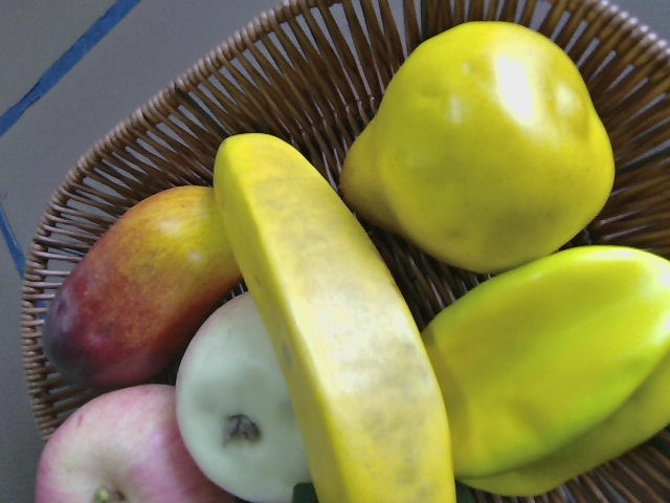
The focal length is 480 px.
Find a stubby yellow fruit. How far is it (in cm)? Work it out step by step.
Position in the image: (483, 161)
Edge pixels: (388, 87), (597, 213)
Apparent size = √((597 − 388)² + (213 − 87)²) = 244 px
Physical size ≈ 7.1 cm
Depth = focal length × physical size / apparent size = 480 × 7.1 / 244 = 14.0 cm
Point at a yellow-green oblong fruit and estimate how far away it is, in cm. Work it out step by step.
Position in the image: (542, 351)
Edge pixels: (524, 266), (587, 434)
Apparent size = √((587 − 524)² + (434 − 266)²) = 179 px
Physical size ≈ 4.8 cm
Depth = focal length × physical size / apparent size = 480 × 4.8 / 179 = 12.9 cm
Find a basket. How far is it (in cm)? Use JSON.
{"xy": [300, 75], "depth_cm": 20.0}
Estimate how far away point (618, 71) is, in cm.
15.1
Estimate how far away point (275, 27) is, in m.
0.18
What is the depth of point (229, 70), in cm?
19.5
